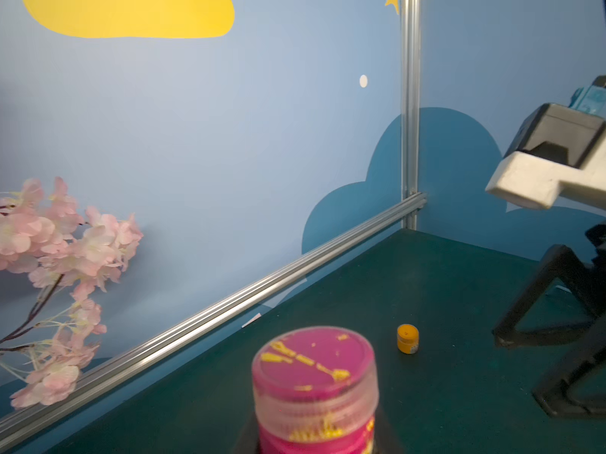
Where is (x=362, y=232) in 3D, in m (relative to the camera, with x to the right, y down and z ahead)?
(0.154, 0.017, 0.647)

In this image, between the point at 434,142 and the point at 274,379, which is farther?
the point at 434,142

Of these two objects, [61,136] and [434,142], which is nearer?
[61,136]

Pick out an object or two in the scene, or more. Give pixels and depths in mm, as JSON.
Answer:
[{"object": "pink paint jar", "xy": [314, 428], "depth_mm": 58}]

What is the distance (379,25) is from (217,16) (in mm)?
353

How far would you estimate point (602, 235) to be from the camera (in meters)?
0.164

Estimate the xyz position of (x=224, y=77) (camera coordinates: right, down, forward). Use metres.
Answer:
(-0.125, -0.223, 0.434)

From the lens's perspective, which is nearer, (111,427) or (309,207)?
(111,427)

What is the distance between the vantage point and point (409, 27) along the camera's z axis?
0.604m

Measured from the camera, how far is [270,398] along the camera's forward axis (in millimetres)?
63

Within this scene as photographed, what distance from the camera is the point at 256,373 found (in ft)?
0.226

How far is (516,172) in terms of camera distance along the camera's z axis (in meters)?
0.140

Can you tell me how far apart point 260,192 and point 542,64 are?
56.6 centimetres

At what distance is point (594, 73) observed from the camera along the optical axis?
0.420m

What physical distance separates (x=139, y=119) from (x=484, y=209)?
28.56 inches

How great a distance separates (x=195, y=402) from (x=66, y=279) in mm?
252

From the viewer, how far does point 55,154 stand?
0.345 m

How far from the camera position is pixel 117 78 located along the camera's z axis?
0.364m
